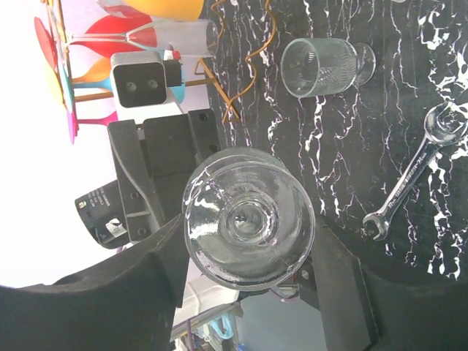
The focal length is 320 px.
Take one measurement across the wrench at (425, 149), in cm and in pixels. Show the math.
Real size ≈ 19.3 cm
Opposite edges: (370, 221), (456, 111)
Size in pixels = √((456 − 370)² + (221 − 111)²) = 140 px
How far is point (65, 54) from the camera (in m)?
0.396
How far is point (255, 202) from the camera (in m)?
0.130
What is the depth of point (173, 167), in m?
0.265
